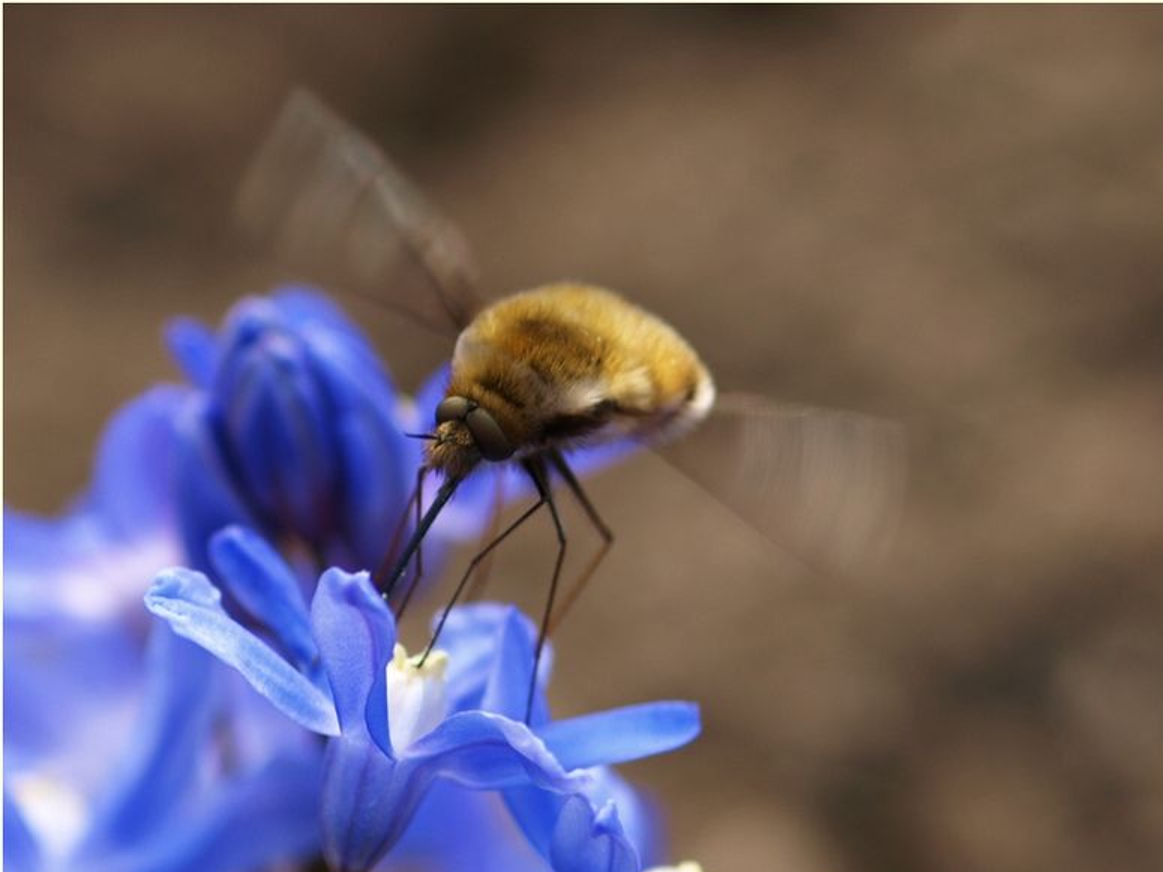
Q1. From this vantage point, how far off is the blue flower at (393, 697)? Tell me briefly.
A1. The camera sees the blue flower at (393, 697) at a depth of 0.101 meters.

